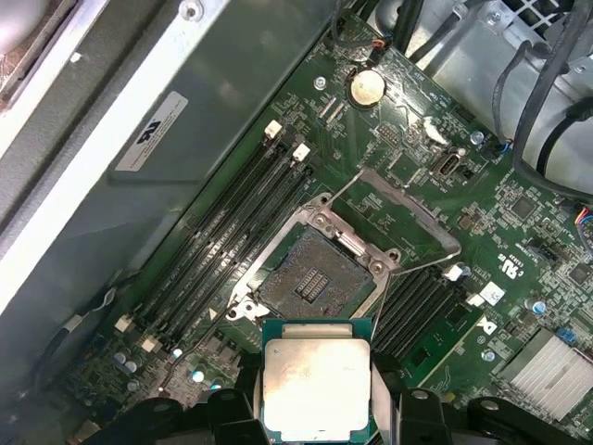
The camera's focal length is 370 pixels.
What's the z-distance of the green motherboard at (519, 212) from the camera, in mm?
The green motherboard at (519, 212) sits about 230 millimetres away.

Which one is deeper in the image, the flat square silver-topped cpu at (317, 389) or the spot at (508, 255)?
Looks like the spot at (508, 255).

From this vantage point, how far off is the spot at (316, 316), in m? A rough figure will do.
It's 0.24 metres away.

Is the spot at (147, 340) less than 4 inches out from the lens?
no

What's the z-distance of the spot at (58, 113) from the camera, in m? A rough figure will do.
Close to 0.08 metres.

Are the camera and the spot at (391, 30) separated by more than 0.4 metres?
no

